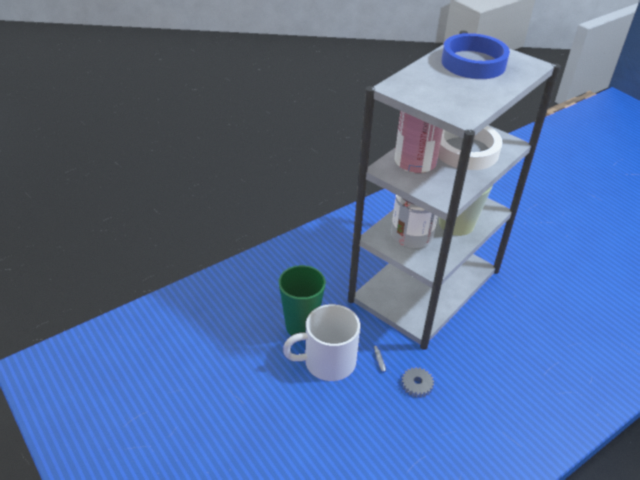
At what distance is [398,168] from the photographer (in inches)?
38.66

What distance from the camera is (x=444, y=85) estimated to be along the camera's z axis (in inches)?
35.34

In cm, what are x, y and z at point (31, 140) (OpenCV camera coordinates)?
(-117.1, -40.4, 270.5)

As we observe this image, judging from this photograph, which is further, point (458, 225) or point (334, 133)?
point (334, 133)

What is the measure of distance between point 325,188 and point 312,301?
1.531 metres

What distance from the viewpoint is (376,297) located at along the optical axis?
115.5 centimetres

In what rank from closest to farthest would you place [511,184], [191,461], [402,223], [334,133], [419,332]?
[191,461], [402,223], [419,332], [511,184], [334,133]

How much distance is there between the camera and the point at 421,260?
1.033 metres

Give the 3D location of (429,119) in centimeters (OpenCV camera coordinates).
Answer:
(13.9, -15.3, 84.6)

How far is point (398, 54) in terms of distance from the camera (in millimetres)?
3360

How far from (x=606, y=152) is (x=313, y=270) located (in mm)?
849

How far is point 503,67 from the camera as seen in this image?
918mm

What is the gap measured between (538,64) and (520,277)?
0.421 metres

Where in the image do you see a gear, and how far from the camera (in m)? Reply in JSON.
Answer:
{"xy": [415, 387], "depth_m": 1.020}

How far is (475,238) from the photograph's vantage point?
1.075 m

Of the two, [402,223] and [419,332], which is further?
[419,332]

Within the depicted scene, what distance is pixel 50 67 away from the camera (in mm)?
3154

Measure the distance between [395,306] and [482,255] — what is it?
0.756ft
